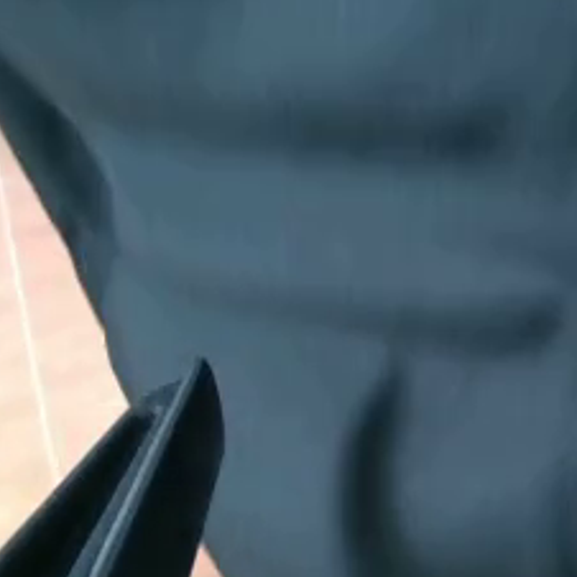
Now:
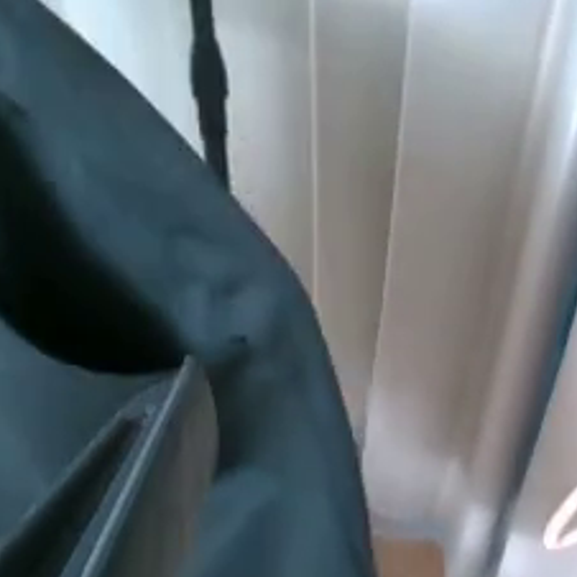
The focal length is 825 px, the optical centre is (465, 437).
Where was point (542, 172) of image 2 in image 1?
out of view
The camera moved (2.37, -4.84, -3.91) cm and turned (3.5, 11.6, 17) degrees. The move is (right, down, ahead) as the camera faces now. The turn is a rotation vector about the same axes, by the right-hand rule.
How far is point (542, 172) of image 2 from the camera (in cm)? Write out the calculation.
In image 1: out of view, so can't triangulate
Depth ≈ 73.6 cm
